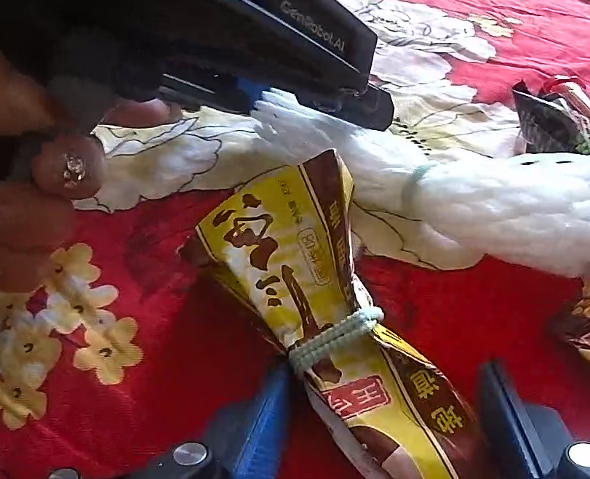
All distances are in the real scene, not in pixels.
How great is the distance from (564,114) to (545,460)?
0.132m

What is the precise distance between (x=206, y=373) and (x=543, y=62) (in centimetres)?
30.0

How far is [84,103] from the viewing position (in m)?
0.093

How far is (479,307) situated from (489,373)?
4.3cm

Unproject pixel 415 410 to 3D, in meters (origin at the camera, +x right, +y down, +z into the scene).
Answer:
(0.028, 0.042, 0.101)

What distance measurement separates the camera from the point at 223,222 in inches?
4.75

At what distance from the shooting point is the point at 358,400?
10.4 cm

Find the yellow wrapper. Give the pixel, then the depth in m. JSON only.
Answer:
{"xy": [391, 421], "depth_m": 0.100}

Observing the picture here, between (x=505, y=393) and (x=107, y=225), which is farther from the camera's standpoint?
(x=107, y=225)

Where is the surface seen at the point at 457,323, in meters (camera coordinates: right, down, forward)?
(0.052, 0.027, 0.136)

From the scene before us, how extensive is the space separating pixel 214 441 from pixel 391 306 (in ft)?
0.252

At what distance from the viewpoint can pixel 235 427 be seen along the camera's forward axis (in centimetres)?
9.1

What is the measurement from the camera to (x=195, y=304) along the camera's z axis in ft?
0.469

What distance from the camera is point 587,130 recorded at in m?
0.142

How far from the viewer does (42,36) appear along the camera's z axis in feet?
0.245

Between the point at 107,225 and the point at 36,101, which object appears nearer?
the point at 36,101

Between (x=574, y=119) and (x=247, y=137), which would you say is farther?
(x=247, y=137)

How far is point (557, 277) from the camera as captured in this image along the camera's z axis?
0.470 ft
